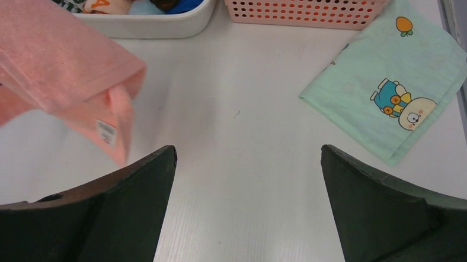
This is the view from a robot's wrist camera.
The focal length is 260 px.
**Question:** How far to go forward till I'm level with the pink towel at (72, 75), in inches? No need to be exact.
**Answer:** 4in.

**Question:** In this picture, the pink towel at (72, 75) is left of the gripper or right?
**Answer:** Left.

